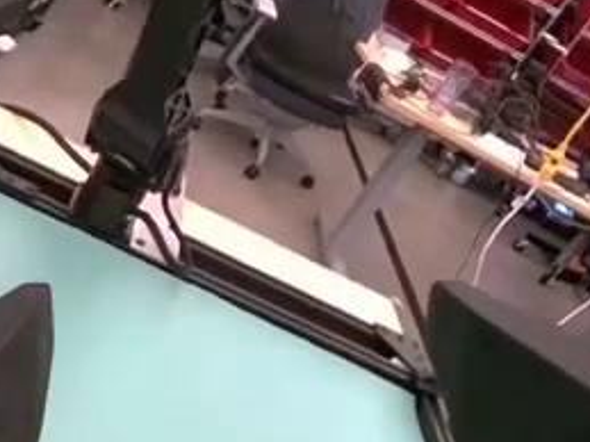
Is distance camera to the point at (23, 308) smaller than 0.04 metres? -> No
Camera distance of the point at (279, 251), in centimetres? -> Depth: 85.5 centimetres.
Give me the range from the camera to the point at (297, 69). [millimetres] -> It's about 3254 millimetres away.
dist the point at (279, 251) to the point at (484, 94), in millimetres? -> The distance is about 2017 millimetres.
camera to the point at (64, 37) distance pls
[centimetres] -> The depth is 327.4 centimetres.
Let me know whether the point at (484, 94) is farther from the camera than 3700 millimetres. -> No
